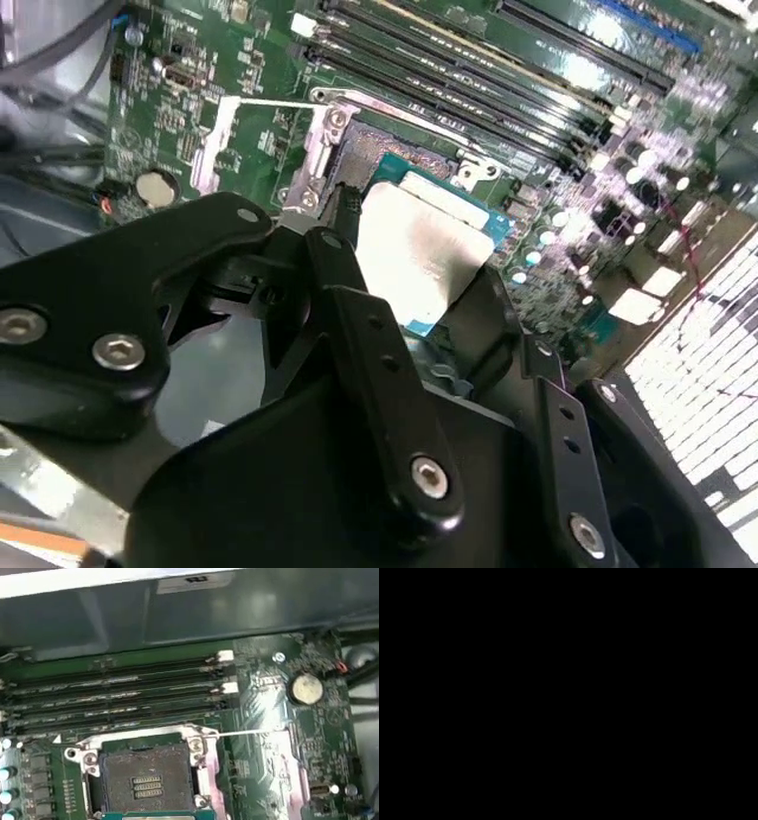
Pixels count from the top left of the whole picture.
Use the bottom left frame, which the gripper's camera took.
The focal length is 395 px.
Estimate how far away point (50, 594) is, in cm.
11.7
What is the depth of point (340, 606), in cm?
22.3
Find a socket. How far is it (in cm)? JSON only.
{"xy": [148, 779], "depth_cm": 25.8}
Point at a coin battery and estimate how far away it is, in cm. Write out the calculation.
Pixel: (305, 688)
Edge pixels: (293, 678), (317, 702)
Apparent size = sqrt((317 - 293)^2 + (702 - 678)^2) = 34 px
Actual size: about 2.2 cm
Depth = focal length * actual size / apparent size = 395 * 2.2 / 34 = 25.6 cm
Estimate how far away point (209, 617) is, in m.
0.212
